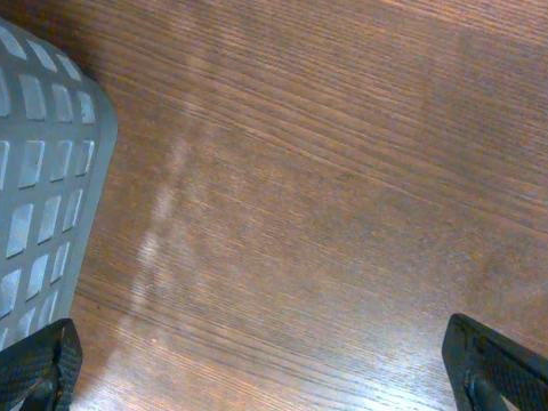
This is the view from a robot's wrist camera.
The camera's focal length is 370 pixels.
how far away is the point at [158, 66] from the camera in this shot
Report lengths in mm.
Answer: 256 mm
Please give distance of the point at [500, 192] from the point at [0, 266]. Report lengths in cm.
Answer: 28.4 cm
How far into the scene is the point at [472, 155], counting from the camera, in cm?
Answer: 23.5 cm
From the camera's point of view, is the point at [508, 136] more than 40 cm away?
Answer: no
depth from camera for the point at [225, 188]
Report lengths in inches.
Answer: 10.3 in
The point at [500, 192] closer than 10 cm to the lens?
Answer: no
